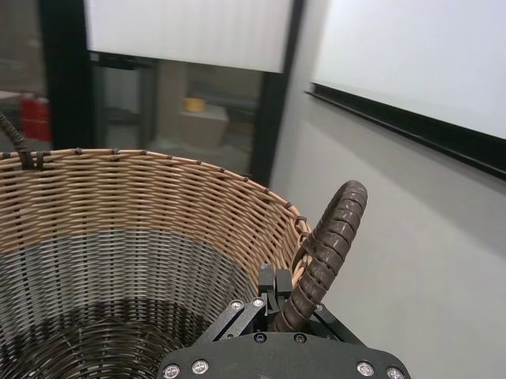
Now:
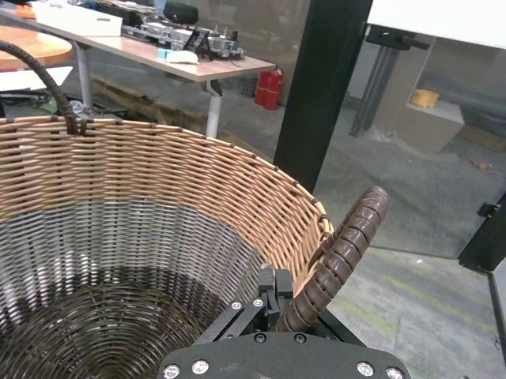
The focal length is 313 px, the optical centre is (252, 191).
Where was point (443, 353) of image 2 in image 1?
out of view
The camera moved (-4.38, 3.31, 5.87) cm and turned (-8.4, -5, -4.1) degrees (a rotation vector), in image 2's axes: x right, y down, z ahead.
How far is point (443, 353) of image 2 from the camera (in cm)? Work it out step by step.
Same point in image 1: out of view, so can't triangulate
Depth ≈ 121.9 cm
